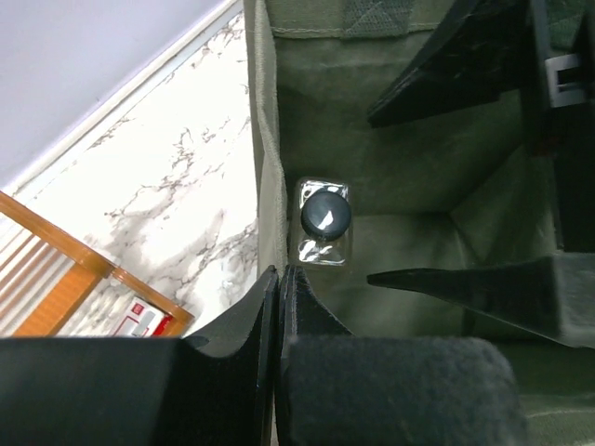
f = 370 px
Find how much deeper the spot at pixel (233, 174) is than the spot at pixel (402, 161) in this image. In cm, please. Something like 12.6 cm.
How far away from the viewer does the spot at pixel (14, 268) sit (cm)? The depth is 38.7 cm.
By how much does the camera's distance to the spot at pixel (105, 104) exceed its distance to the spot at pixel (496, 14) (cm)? 33.1 cm.
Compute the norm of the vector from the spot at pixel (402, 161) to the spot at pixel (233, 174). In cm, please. Somewhere around 21.7 cm.
